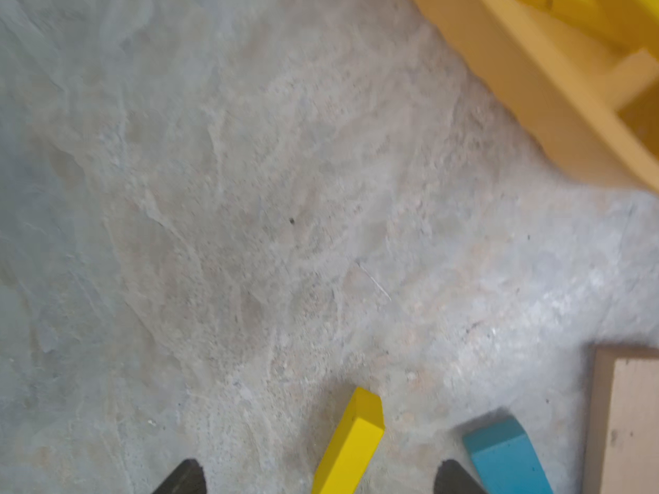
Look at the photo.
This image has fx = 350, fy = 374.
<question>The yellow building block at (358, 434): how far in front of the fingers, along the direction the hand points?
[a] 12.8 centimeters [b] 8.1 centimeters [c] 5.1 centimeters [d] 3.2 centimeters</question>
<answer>c</answer>
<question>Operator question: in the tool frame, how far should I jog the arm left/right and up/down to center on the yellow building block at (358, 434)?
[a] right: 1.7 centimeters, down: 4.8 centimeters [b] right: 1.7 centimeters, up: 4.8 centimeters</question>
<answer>a</answer>
